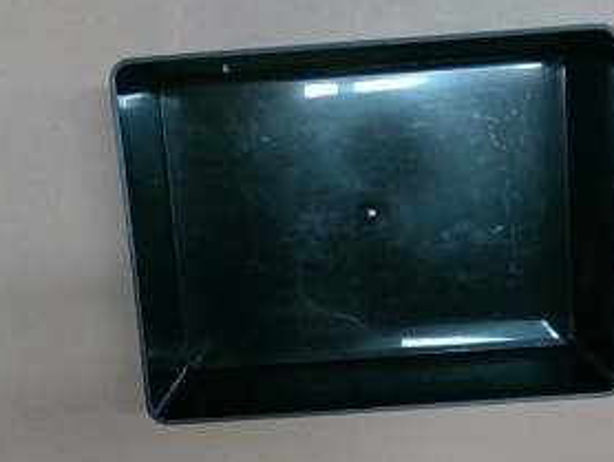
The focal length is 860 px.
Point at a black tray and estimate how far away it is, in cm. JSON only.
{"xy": [376, 226], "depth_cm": 64.8}
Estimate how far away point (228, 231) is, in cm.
65.1
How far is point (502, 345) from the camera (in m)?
0.657
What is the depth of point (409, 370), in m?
0.629
